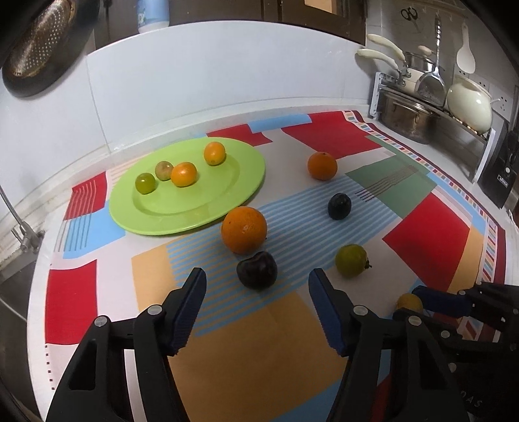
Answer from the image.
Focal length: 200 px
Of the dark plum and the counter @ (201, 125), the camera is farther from the counter.
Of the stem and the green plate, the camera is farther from the green plate.
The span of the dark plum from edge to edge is 0.030 metres.
